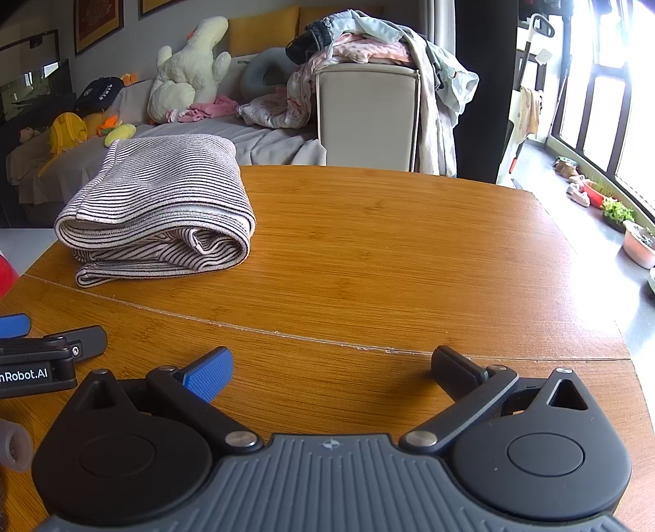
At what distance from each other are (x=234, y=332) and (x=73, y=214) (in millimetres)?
149

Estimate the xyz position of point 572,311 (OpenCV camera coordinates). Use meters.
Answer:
(0.178, 0.025, 0.174)

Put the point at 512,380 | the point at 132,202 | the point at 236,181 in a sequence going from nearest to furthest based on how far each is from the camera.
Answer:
1. the point at 512,380
2. the point at 132,202
3. the point at 236,181

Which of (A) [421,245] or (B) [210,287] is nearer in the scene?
(B) [210,287]

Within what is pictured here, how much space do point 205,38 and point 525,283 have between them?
1.598m

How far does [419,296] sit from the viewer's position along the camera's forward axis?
191mm

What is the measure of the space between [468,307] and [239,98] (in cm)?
133.8

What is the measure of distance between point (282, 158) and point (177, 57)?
1029 millimetres

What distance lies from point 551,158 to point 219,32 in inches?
125.12

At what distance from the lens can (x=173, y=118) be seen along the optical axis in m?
1.112

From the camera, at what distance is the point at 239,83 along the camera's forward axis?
110.6cm

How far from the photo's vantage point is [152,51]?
1.270 meters

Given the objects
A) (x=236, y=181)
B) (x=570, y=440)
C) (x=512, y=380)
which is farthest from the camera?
(x=236, y=181)

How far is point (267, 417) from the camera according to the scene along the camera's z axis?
13.1 centimetres

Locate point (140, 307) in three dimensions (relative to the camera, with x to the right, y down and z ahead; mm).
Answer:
(-135, 20, 186)

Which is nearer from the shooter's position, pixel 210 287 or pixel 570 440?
pixel 570 440

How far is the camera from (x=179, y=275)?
8.17 inches

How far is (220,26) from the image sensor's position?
3.417 feet

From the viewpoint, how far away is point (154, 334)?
0.550 ft

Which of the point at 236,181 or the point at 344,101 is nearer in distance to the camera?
the point at 236,181

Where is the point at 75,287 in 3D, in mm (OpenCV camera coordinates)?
(-228, 8, 202)

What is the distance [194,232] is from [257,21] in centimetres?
152.2

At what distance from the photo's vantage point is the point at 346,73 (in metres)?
0.583
